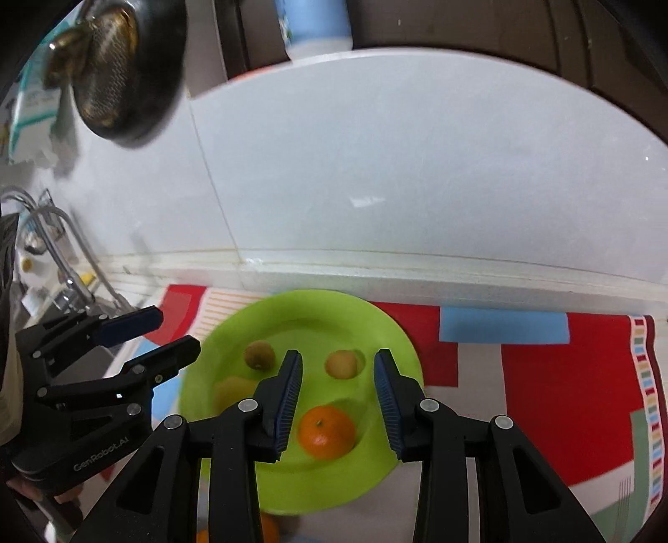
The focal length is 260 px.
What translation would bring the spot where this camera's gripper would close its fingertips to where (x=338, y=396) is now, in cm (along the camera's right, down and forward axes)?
(0.0, 5.5, 7.3)

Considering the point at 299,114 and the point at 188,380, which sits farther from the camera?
the point at 188,380

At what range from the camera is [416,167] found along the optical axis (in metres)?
0.184

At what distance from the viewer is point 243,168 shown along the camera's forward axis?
217 millimetres

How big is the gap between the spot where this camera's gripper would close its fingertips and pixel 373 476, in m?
0.095

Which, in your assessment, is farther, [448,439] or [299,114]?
[299,114]

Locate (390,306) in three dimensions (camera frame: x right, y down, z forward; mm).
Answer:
(55, 20, 263)

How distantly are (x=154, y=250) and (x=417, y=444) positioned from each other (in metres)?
0.439

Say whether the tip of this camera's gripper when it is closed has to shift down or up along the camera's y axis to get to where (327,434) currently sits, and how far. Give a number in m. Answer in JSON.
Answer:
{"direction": "down", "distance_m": 0.061}

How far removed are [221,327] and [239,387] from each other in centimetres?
10.7

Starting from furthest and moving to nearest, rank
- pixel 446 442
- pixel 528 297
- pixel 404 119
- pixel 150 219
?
pixel 150 219 → pixel 528 297 → pixel 404 119 → pixel 446 442

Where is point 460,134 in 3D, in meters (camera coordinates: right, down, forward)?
(0.093, -0.116, 0.154)

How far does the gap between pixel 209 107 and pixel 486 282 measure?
316mm

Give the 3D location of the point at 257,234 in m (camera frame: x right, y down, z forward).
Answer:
(-0.089, -0.058, 0.272)

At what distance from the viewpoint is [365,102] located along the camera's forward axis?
0.512 feet

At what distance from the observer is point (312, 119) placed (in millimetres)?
174

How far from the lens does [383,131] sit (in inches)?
6.70

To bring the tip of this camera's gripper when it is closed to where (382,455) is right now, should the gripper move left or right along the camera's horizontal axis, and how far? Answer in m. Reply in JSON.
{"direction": "right", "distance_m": 0.030}

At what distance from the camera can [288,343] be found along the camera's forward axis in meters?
0.247

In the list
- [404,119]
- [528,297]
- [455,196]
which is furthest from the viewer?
[528,297]

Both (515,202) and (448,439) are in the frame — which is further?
(515,202)

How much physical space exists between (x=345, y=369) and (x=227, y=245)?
0.207 metres

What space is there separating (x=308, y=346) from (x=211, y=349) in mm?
103

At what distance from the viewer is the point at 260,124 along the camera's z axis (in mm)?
184

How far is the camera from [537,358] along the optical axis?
7.47 inches

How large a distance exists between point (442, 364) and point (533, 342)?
105 millimetres

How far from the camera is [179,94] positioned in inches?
6.48
